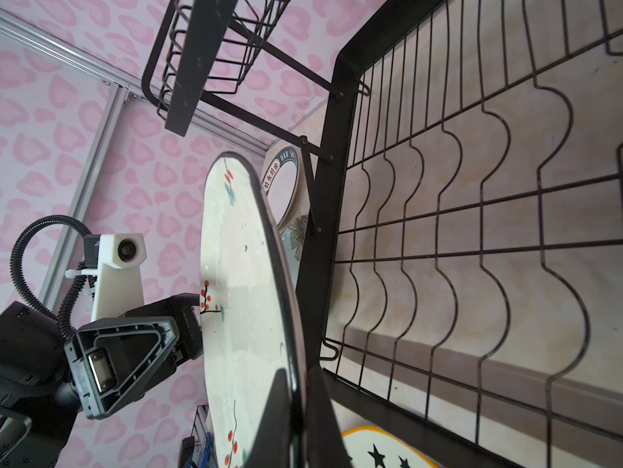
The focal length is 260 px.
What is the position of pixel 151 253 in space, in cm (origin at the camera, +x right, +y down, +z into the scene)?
(-42.9, 4.9, 67.1)

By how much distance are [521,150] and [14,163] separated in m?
0.877

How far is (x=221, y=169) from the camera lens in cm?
13.7

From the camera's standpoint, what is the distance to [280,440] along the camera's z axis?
6.0 cm

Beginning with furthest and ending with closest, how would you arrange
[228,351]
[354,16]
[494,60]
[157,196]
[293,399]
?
[157,196]
[354,16]
[494,60]
[228,351]
[293,399]

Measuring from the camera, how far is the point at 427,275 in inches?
9.97

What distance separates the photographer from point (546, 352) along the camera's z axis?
17.7 cm

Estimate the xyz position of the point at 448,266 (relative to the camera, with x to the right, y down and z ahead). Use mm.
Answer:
(120, 27, 239)

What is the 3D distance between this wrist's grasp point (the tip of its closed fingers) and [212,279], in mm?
121

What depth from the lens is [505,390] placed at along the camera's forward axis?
18.8 cm

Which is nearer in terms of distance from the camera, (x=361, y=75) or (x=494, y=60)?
(x=494, y=60)

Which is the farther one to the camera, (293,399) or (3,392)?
(3,392)

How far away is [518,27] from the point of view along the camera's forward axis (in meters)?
0.237

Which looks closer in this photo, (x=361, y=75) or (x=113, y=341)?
(x=113, y=341)

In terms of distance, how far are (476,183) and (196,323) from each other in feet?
0.966

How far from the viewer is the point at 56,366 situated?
23.1cm

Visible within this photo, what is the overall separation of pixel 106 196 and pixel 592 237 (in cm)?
82.5

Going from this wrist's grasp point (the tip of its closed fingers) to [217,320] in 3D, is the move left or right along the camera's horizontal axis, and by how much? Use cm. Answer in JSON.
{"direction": "left", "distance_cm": 6.4}

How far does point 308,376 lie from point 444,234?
0.212 m

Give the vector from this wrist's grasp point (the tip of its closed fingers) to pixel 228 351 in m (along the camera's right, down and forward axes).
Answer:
(-0.050, 0.023, 0.079)

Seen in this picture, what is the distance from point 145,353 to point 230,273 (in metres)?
0.114

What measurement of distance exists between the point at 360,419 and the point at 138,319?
235 mm

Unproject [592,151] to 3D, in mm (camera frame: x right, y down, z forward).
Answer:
(184, -51, 183)

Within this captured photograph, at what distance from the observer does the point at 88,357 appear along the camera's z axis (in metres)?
0.184

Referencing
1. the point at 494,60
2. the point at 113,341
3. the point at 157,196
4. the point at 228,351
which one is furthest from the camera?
the point at 157,196

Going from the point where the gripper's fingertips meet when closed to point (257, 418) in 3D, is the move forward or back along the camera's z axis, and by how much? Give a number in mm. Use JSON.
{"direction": "forward", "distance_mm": 38}

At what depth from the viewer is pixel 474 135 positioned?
9.77 inches
